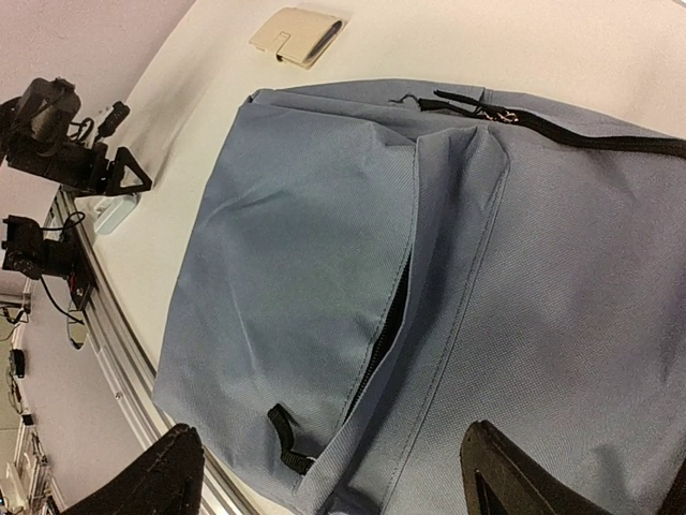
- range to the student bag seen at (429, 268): 18.0 cm
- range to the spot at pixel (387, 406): 17.1 cm
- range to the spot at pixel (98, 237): 54.6 cm
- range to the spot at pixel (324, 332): 19.5 cm
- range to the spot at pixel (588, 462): 14.0 cm
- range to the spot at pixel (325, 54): 37.8 cm
